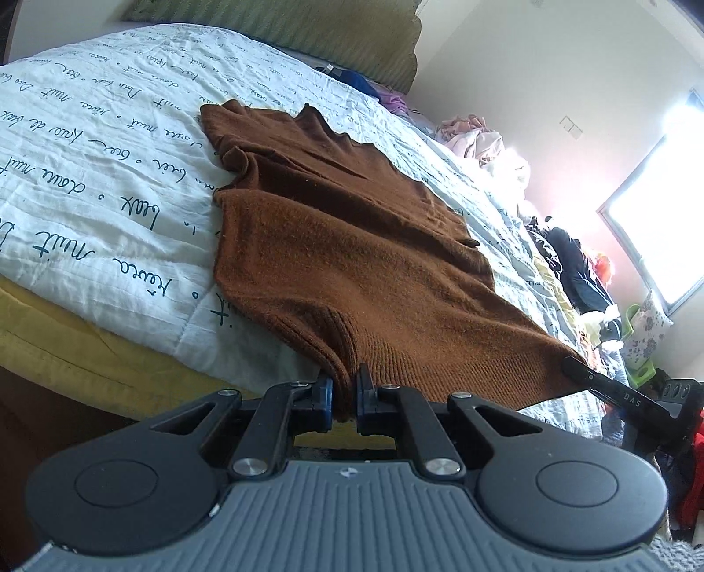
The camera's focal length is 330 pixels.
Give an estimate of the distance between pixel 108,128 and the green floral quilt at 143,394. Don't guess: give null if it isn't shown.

null

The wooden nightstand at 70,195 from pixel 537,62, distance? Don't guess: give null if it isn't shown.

null

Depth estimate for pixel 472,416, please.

0.079 meters.

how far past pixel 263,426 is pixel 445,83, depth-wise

1.946 meters.

